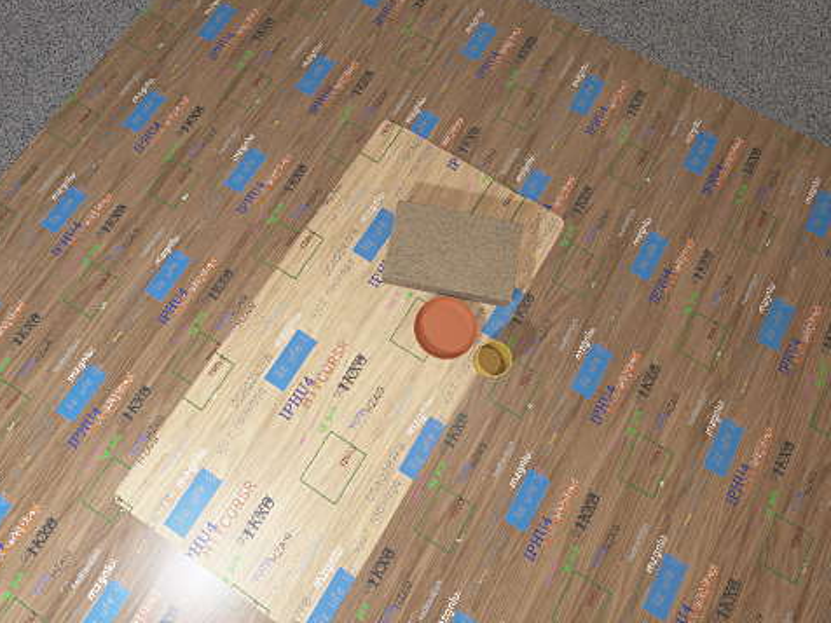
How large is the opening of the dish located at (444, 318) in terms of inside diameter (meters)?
about 0.077 m
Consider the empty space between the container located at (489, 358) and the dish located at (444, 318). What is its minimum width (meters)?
about 0.008 m
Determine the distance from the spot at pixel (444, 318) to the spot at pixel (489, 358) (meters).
about 0.076 m
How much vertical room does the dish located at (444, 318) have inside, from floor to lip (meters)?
about 0.013 m
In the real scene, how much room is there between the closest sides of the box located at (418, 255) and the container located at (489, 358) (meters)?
about 0.053 m
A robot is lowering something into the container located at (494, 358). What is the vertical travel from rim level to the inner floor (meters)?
about 0.038 m
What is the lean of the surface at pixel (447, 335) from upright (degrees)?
about 90°
